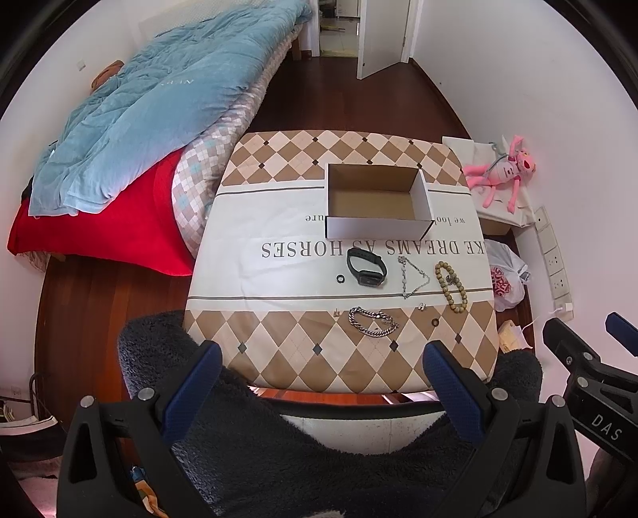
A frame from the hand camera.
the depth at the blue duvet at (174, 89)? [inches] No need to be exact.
16 inches
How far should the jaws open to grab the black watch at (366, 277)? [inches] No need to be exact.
3 inches
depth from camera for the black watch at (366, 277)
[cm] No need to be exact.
38 centimeters
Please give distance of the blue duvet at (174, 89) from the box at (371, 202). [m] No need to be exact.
0.58 meters
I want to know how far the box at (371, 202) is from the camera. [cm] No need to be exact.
46 centimeters
